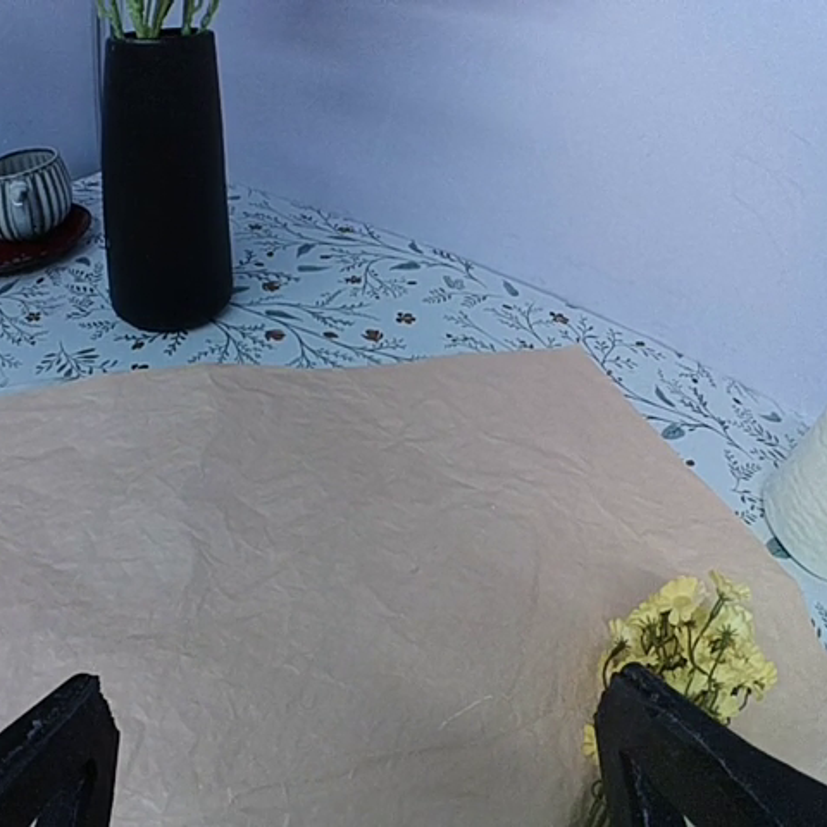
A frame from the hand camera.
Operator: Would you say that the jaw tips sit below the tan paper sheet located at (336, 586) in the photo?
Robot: Yes.
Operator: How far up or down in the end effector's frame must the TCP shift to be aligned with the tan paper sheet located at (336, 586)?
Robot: 4.2 inches down.
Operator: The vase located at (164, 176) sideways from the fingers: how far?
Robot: 4.7 inches to the left.
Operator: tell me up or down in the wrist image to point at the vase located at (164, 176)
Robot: Up.
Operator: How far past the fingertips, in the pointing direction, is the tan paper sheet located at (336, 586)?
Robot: 5.9 inches.
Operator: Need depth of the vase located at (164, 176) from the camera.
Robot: 13.7 inches.
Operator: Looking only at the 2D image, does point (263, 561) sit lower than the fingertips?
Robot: No.
